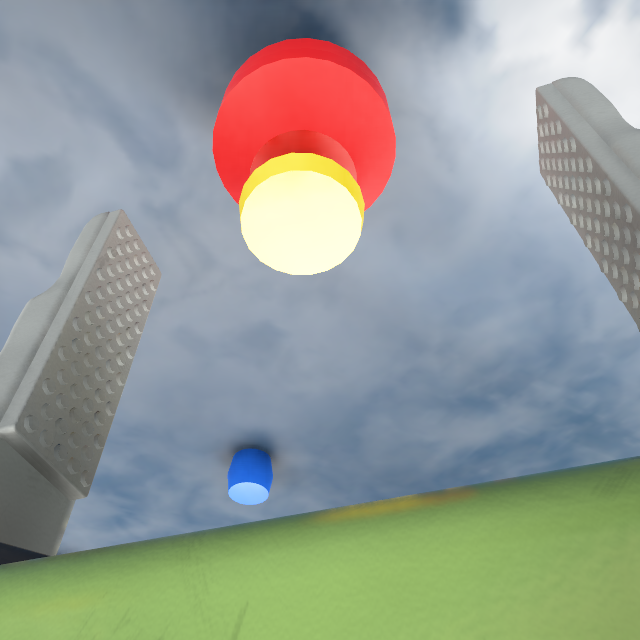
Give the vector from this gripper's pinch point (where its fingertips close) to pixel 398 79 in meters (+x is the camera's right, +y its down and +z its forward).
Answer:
(0.022, -0.042, 0.034)

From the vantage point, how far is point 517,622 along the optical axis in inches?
1.53

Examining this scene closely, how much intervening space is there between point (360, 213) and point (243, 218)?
25 mm

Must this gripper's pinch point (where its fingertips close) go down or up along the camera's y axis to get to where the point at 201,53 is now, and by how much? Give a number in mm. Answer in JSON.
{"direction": "up", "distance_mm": 47}

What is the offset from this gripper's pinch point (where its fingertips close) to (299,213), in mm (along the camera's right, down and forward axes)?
(-6, 10, -21)

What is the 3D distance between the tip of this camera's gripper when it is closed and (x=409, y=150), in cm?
6.1

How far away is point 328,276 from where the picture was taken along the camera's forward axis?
0.738ft

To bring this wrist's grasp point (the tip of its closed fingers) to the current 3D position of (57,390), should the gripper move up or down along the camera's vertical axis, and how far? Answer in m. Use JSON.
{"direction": "down", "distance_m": 0.045}

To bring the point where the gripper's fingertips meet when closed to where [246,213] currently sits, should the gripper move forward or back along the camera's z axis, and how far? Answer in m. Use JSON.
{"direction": "back", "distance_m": 0.021}

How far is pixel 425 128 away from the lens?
186mm

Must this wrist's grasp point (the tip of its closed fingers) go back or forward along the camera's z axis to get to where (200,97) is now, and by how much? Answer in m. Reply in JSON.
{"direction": "forward", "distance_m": 0.037}

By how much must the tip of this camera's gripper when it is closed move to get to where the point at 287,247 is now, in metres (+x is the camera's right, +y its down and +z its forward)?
(-0.009, 0.016, -0.016)

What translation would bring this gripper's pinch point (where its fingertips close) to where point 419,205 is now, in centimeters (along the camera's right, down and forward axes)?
(3.4, -0.9, 6.2)

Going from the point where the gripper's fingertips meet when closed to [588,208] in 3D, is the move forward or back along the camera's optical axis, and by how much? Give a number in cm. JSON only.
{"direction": "back", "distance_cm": 3.6}

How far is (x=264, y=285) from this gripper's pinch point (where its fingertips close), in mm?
90

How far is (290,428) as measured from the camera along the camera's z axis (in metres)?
0.286

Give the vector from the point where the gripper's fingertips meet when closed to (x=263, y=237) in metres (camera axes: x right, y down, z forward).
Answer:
(-0.014, 0.014, -0.018)

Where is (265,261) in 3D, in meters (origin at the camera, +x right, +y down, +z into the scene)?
(-0.012, -0.013, 0.129)

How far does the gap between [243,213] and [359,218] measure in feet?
0.081

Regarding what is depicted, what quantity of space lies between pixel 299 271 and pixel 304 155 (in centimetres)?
2.6
